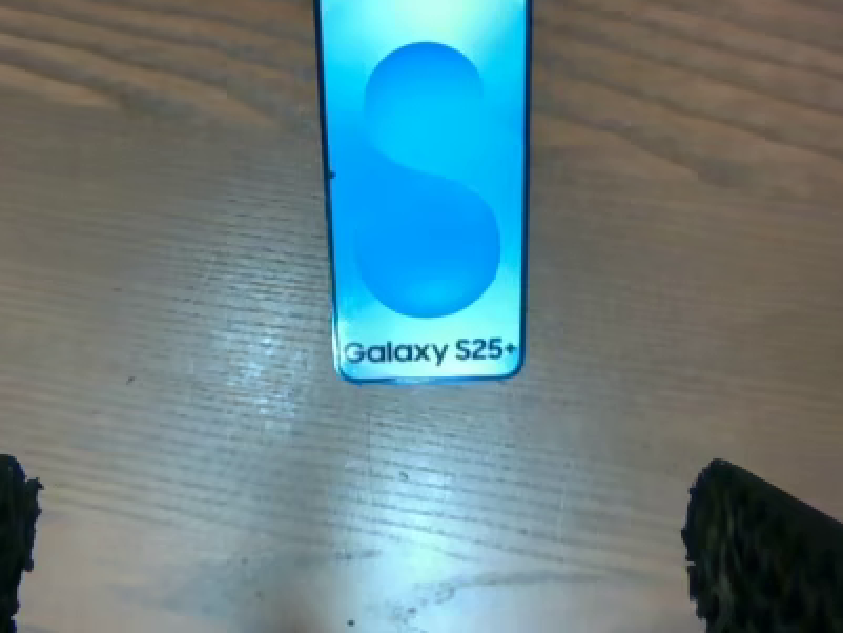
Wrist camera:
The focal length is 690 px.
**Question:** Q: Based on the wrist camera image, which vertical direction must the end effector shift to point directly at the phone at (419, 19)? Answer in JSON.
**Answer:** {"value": "up"}

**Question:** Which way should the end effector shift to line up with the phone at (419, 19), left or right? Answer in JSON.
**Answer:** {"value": "right"}

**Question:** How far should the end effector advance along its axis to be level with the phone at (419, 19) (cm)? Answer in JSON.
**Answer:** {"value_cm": 18.1}

